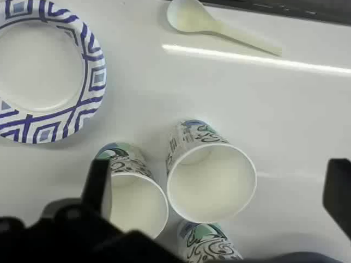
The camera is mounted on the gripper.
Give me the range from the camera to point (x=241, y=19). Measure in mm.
The depth is 449 mm.

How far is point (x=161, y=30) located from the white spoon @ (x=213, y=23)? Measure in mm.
I get 58 mm.

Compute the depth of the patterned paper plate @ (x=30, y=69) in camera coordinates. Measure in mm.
I'd estimate 425 mm.

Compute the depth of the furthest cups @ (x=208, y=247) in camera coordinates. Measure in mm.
Somewhere near 456 mm.

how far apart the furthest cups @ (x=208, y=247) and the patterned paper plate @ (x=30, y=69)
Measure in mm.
The distance is about 280 mm.

